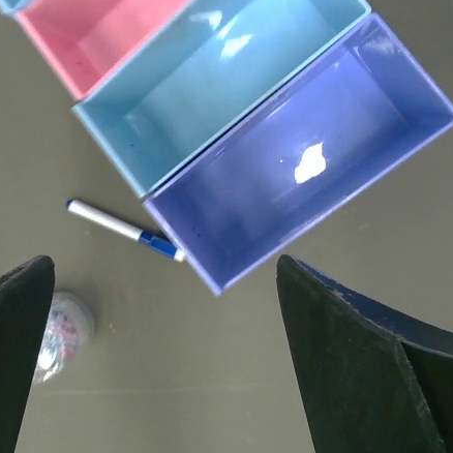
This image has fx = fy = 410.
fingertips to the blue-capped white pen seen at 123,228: 189 millimetres
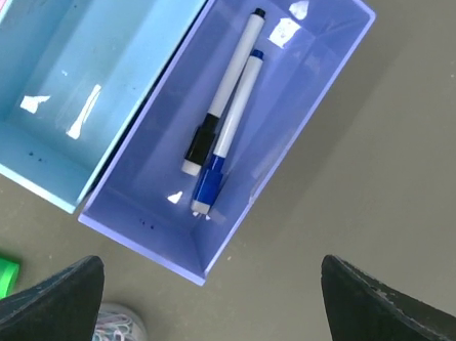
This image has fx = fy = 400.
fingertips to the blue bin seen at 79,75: 170 millimetres
